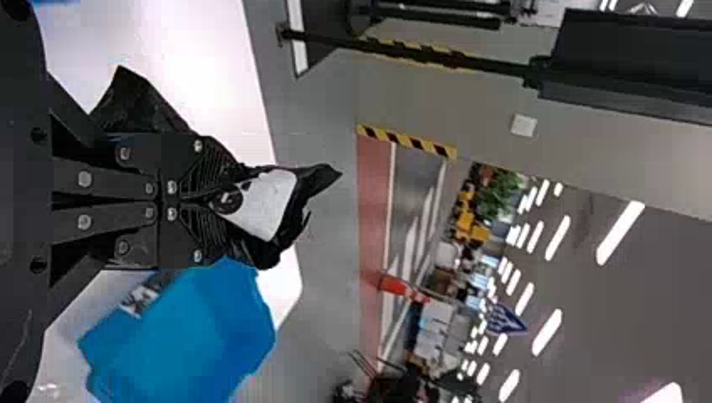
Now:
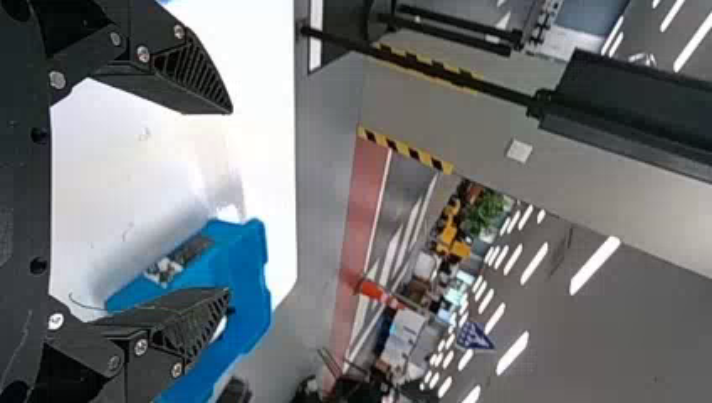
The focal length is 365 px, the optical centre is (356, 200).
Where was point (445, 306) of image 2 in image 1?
[473, 292]
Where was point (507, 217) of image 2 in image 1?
[524, 195]
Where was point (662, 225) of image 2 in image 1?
[686, 181]
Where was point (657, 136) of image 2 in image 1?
[667, 88]
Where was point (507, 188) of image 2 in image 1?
[516, 165]
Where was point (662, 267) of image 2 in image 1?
[693, 225]
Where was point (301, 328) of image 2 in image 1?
[328, 333]
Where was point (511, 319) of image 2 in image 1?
[541, 298]
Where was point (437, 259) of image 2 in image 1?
[458, 246]
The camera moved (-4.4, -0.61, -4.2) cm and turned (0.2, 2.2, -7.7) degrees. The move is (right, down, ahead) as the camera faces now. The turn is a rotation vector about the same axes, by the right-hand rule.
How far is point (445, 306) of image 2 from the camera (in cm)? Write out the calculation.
Same point in image 1: (473, 292)
Lens distortion: small
With the camera's turn undone = (473, 292) rotated by (-0.2, -2.2, 7.7) degrees = (445, 306)
Disparity in x = 445 - 445 = 0 px, too small to triangulate
Depth by eye ≈ 1007.7 cm
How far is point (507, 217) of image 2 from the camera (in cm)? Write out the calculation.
Same point in image 1: (524, 195)
Lens distortion: small
With the camera's turn undone = (524, 195) rotated by (-0.2, -2.2, 7.7) degrees = (506, 218)
Disparity in x = 506 - 507 = -1 px, too small to triangulate
Depth by eye ≈ 1093.8 cm
